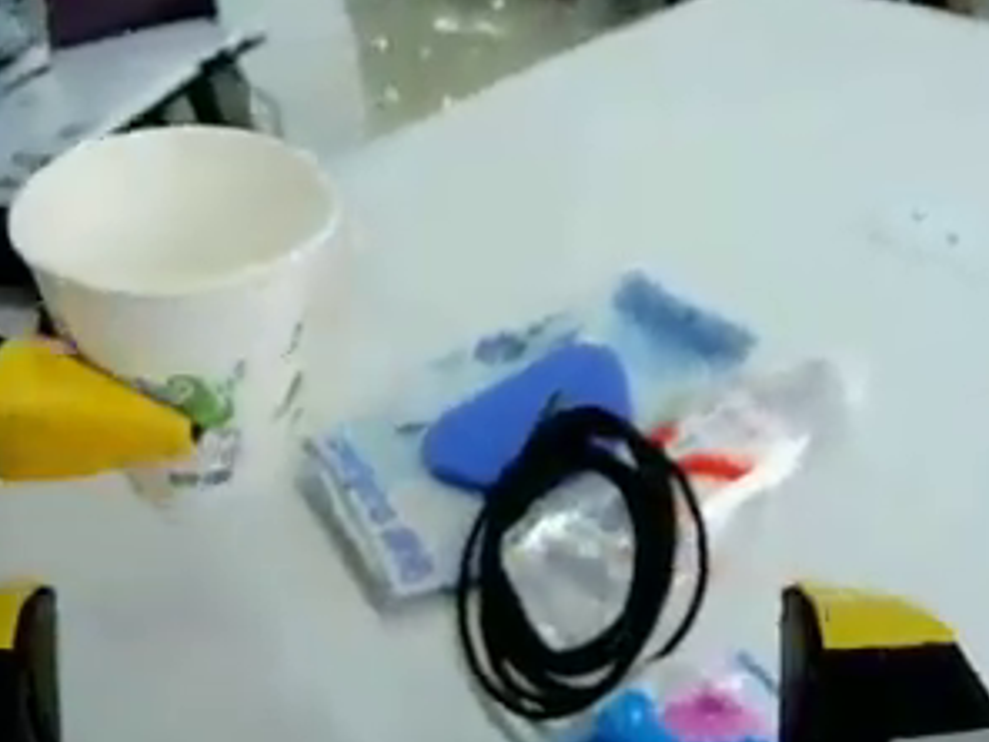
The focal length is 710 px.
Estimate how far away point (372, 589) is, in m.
0.28
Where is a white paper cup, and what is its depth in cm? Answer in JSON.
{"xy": [135, 252], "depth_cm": 15.9}
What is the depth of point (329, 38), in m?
1.97
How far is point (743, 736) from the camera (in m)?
0.18
